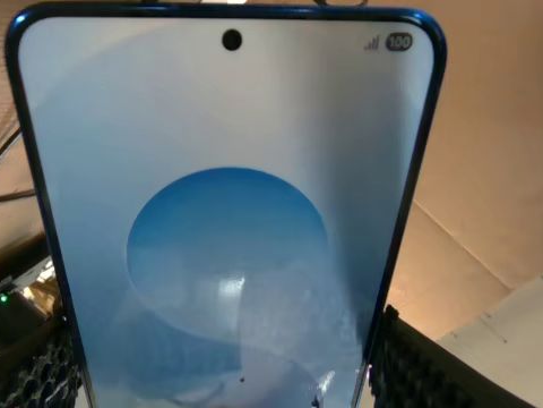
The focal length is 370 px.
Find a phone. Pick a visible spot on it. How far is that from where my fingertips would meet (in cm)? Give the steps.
Where the fingertips would meet: at (226, 334), depth ~ 9.5 cm
Phone: at (225, 120), depth ~ 7.0 cm
Forward = object depth - fingertip depth = 7.0 - 9.5 = -2.5 cm
Right of the fingertips ~ 0.0 cm
Down from the fingertips ~ -4.9 cm
Total distance = sqrt(forward**2 + right**2 + down**2) = sqrt((-2.5)**2 + 0.0**2 + (-4.9)**2) = 5.5 cm
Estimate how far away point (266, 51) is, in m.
0.065
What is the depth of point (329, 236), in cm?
7.9
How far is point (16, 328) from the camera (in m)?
0.411
